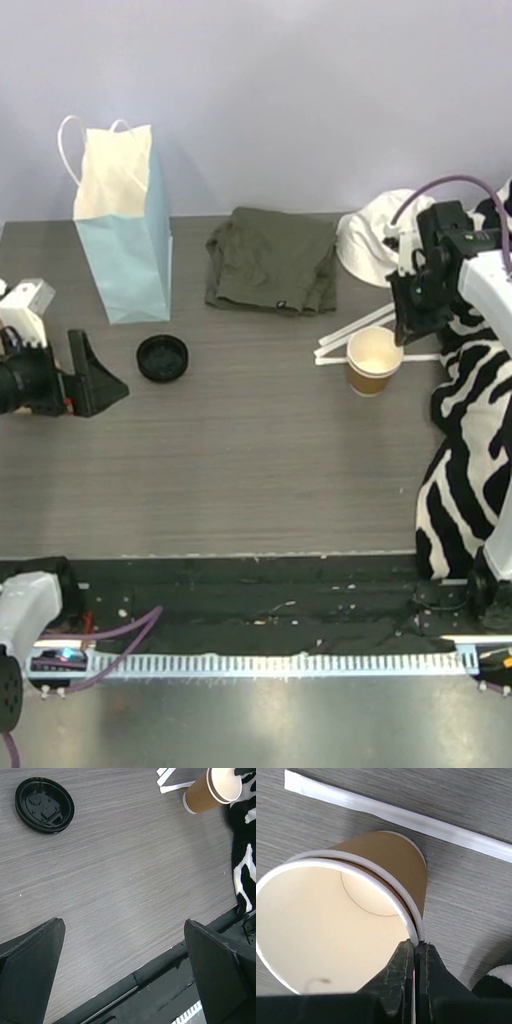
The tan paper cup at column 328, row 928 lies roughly 67 mm from the fingertips.
